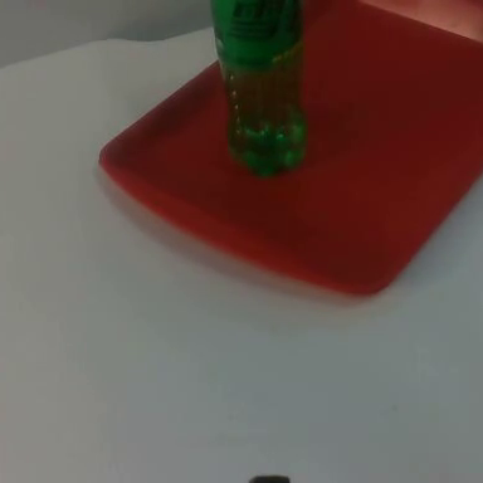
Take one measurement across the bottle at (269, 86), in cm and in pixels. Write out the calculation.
Real span ≈ 5.3 cm
Opposite edges: (225, 88), (300, 86)
Apparent span = √((300 − 225)² + (88 − 86)²) = 75 px
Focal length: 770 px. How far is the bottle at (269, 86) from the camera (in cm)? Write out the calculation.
Distance = focal length × real span ÷ apparent span = 770 × 5.3 ÷ 75 = 54.4 cm
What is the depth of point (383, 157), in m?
0.607
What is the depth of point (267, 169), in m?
0.589
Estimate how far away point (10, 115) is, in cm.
65.1
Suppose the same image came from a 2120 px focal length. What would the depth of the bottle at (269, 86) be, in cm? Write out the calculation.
Distance = focal length × real span ÷ apparent span = 2120 × 5.3 ÷ 75 = 149.8 cm
